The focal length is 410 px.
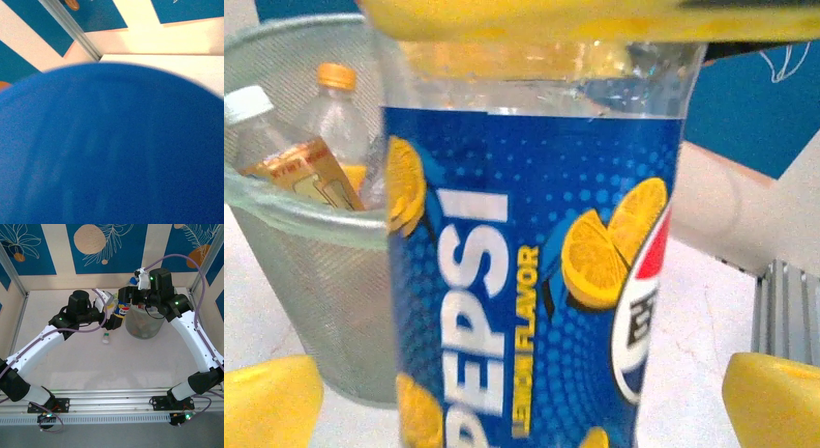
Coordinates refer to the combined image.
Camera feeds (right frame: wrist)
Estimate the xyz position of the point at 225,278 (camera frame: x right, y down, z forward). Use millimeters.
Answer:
(-332, 61, 446)

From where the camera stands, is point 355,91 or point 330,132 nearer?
point 330,132

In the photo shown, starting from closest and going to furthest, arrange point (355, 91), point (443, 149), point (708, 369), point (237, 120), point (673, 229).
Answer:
point (443, 149) < point (237, 120) < point (355, 91) < point (708, 369) < point (673, 229)

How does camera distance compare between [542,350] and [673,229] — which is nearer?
[542,350]

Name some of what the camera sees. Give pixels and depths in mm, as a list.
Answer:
- Pepsi bottle [524, 287]: 69 mm

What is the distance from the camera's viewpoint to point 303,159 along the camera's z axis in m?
0.270

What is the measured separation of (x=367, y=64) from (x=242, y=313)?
11.50 inches

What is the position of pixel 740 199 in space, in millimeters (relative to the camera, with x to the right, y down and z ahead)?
(342, -38, 641)

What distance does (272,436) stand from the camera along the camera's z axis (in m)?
0.077

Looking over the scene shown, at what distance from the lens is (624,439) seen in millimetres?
88

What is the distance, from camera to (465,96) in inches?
2.43

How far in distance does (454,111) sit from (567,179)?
0.067ft

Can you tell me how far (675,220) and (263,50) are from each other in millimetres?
632

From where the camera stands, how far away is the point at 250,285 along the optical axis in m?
0.447

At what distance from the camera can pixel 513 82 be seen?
0.060 metres

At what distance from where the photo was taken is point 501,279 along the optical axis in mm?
69

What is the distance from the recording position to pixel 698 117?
599 millimetres

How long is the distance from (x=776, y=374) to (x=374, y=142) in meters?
0.364
